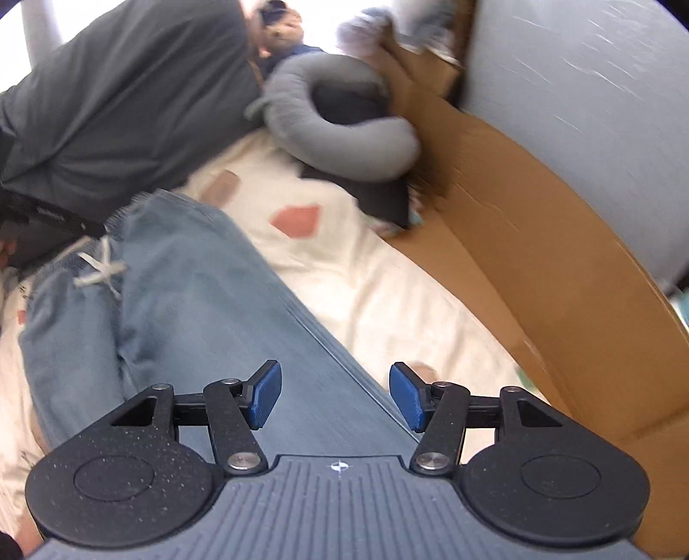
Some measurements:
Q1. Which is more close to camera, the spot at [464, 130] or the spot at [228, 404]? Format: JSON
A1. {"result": "spot at [228, 404]"}

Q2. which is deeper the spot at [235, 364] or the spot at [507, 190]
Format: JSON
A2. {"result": "spot at [507, 190]"}

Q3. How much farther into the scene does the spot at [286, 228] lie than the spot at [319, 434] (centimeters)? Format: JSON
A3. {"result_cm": 14.0}

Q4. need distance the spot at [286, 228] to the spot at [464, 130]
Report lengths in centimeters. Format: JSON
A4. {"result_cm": 33.5}

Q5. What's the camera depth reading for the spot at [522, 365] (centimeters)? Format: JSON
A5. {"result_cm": 41.2}

